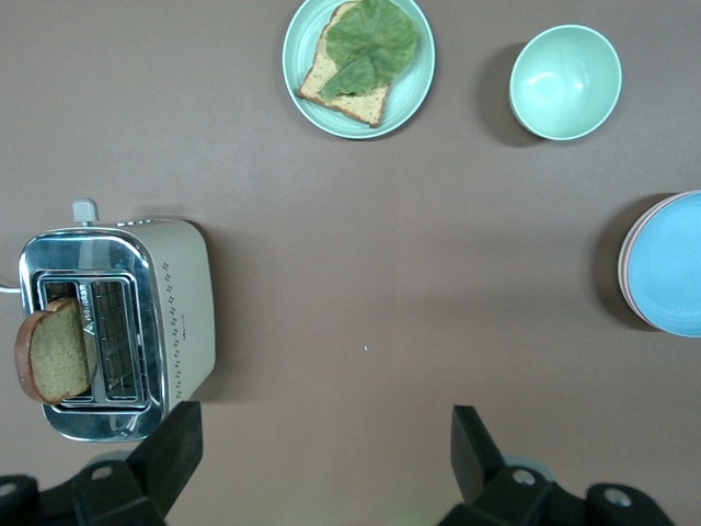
What is the Euclidean distance between the toaster near (x=116, y=329) and pixel (x=487, y=18)? In centimetres, please. Tell me briefly. Straight-line distance, the toaster near (x=116, y=329) to pixel (x=487, y=18): 61.1 cm.
Pick the farther one: pixel (x=618, y=307) or the toaster near (x=116, y=329). Answer in a sentence. Of pixel (x=618, y=307) and the toaster near (x=116, y=329), the more distant from the viewpoint is pixel (x=618, y=307).
So is pixel (x=298, y=176) further from the camera than 100 cm, would you say? nope
What's the distance from my viewpoint to pixel (x=680, y=498)? In centimetres, please. Answer in a sentence. The image puts pixel (x=680, y=498) at a depth of 66.9 cm.
Guess how far pixel (x=98, y=39) is from the lens. In centimetres, please. Answer in a sentence. The camera sees pixel (x=98, y=39) at a depth of 57.7 cm.
How far off is pixel (x=578, y=295) from whoever took this picture? In centimetres, please. Answer in a sentence. Pixel (x=578, y=295) lies at roughly 61.7 cm from the camera.
I want to know how far pixel (x=237, y=32) is from the camera. In centimetres, please. Answer in a sentence. In camera coordinates, pixel (x=237, y=32) has a depth of 57.0 cm.
what's the real distance pixel (x=618, y=307) to pixel (x=237, y=32)
In centimetres, please. Answer in a sentence. Going straight from pixel (x=618, y=307) to pixel (x=237, y=32) covers 66.5 cm.
